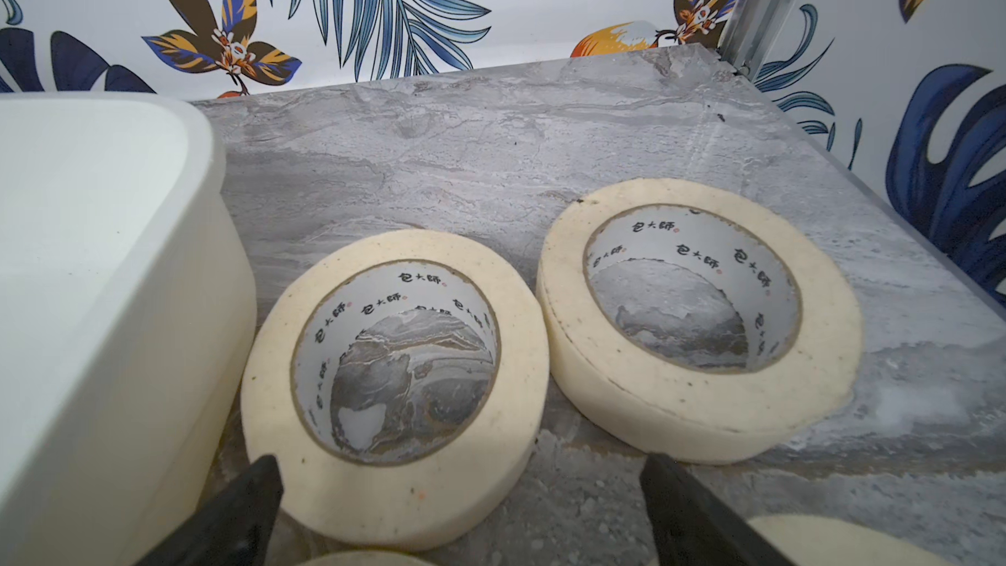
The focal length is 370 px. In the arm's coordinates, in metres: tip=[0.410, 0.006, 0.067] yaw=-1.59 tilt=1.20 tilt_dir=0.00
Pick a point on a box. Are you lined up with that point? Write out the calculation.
Box: at (70, 259)
Where the gripper would land, going straight down: (472, 496)
Error right in the image ≈ -0.258 m
Error up in the image ≈ 0.133 m
Image right, in the arm's axes = (cos(yaw), sin(yaw)) = (cos(-1.59), sin(-1.59)) = (-0.019, -1.000)
Image up, in the arm's axes = (-sin(yaw), cos(yaw)) = (1.000, -0.019)
Move = error right · image right + error up · image up = -0.258 · (-0.019, -1.000) + 0.133 · (1.000, -0.019) = (0.138, 0.255) m
Goal = tip + move = (0.410, 0.006) + (0.138, 0.255) = (0.548, 0.261) m
Length of the move = √(0.138² + 0.255²) = 0.290 m
Lined up (within 0.02 m)? 0.290 ≥ 0.02, so no
